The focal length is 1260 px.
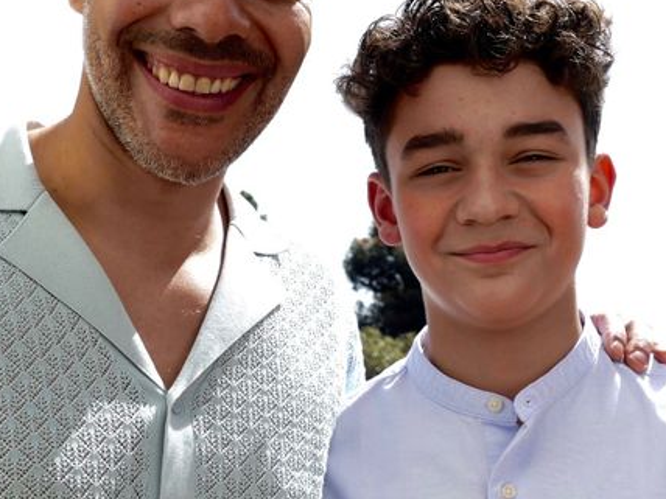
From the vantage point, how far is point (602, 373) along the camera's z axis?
2.22 m

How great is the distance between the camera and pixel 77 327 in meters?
1.78

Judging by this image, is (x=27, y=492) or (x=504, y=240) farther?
(x=504, y=240)

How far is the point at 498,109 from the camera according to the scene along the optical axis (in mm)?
2203

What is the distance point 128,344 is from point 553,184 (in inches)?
31.5

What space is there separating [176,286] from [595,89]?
0.87 m

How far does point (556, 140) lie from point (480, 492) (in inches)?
24.3

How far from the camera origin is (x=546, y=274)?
2.16 metres

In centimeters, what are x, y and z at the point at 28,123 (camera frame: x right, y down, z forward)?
(-52, -22, 215)

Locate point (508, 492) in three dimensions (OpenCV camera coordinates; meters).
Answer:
(0.29, 0.40, 2.07)

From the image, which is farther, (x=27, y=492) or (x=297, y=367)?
(x=297, y=367)

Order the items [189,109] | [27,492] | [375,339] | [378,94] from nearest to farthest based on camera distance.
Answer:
[27,492] < [189,109] < [378,94] < [375,339]

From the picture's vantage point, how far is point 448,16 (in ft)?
7.42

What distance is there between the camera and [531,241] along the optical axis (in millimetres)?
2145

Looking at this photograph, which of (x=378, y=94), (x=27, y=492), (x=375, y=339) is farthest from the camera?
(x=375, y=339)

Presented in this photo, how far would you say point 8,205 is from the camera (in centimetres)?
184

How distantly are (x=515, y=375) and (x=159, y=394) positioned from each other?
0.71 metres

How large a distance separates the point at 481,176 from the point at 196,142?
0.49m

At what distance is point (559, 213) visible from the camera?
7.09 ft

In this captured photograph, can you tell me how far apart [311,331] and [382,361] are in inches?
1314

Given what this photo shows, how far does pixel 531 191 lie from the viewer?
2.15m

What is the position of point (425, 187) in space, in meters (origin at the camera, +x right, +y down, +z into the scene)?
(0.16, -0.11, 2.21)

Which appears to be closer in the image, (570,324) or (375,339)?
(570,324)
